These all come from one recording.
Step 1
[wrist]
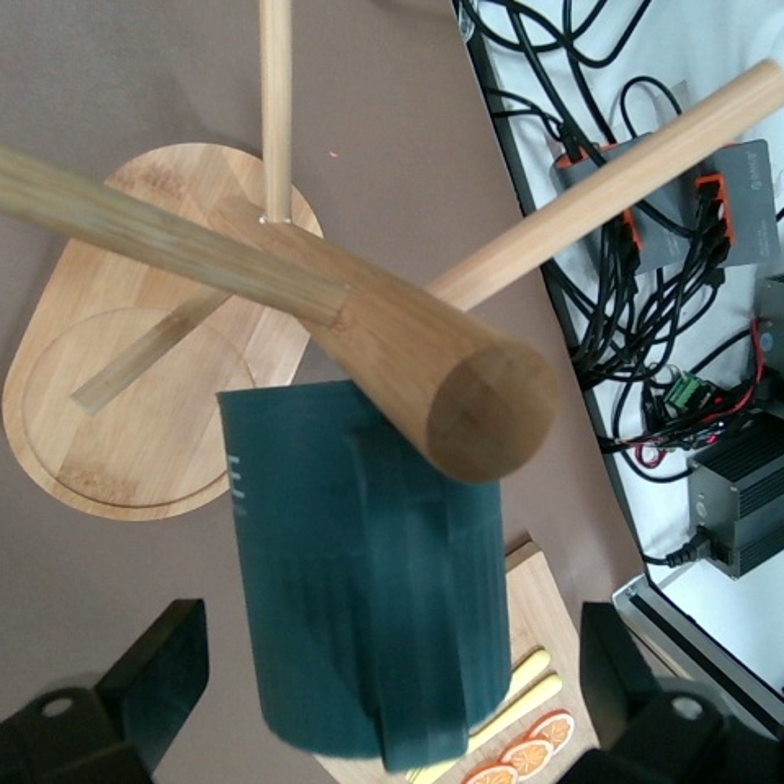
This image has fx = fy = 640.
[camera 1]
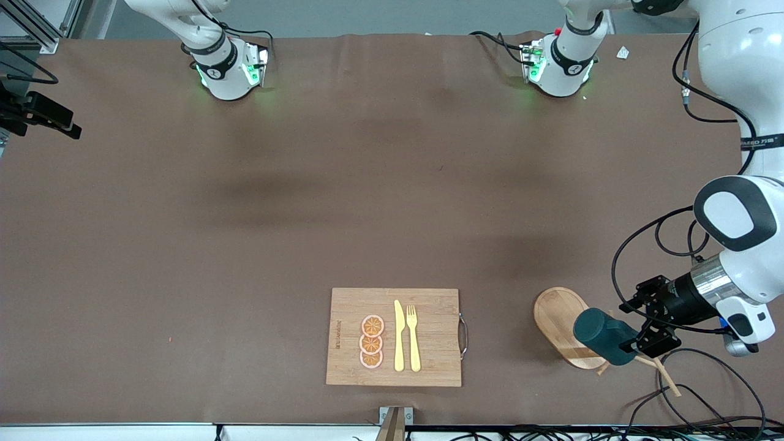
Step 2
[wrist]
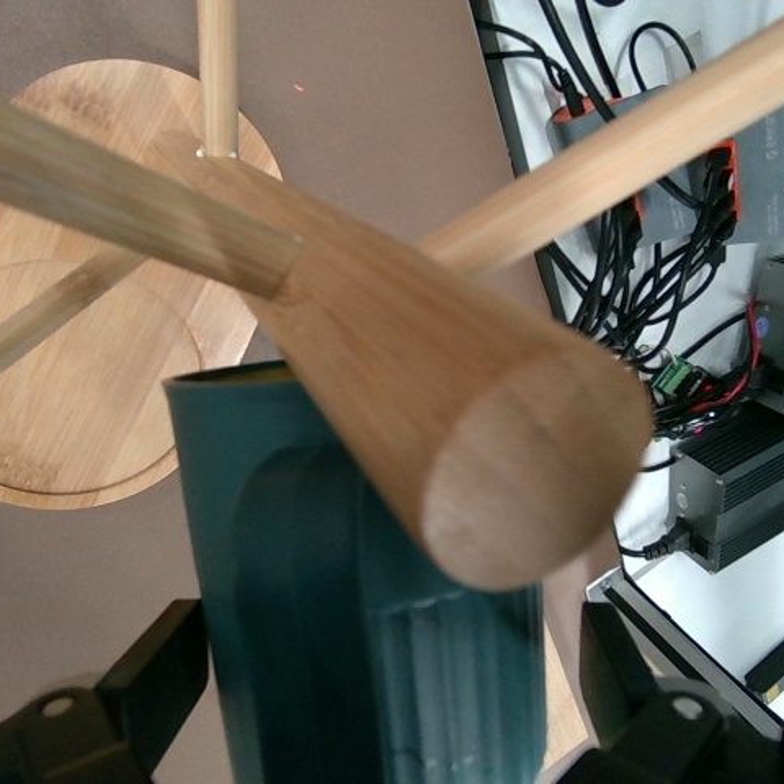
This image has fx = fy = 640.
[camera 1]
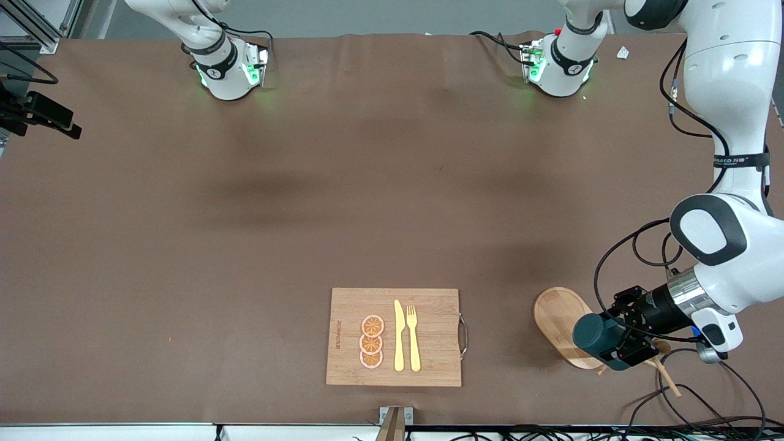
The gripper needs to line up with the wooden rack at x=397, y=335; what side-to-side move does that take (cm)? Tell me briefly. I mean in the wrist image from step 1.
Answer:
0.4 cm right, roughly.
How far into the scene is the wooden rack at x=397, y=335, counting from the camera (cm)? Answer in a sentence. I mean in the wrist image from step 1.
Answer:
That's 11.0 cm.
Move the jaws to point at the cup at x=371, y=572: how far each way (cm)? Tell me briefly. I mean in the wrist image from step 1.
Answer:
Roughly 0.3 cm left and 2.8 cm up.
